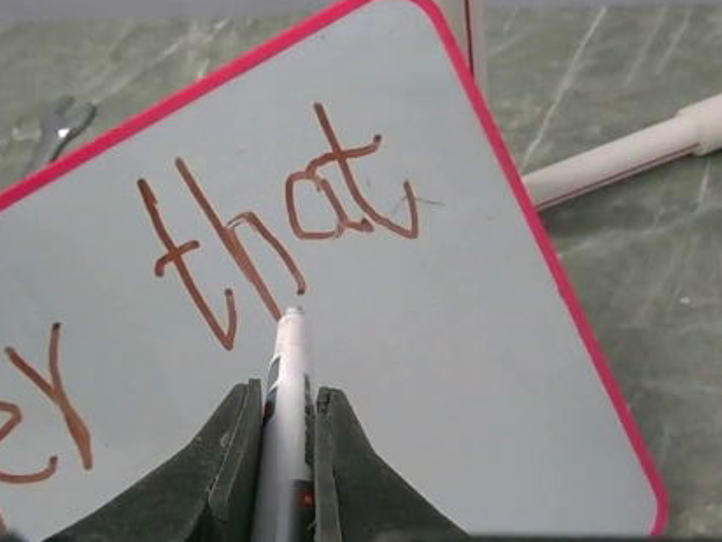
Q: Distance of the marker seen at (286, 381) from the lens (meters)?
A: 0.146 m.
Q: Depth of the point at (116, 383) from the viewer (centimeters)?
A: 29.1 cm.
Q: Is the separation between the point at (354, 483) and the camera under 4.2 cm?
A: No.
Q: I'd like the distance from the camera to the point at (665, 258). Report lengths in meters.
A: 0.489 m.
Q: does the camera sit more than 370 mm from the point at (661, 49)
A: Yes.
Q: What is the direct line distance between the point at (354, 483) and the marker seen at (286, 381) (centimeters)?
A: 5.3 cm.
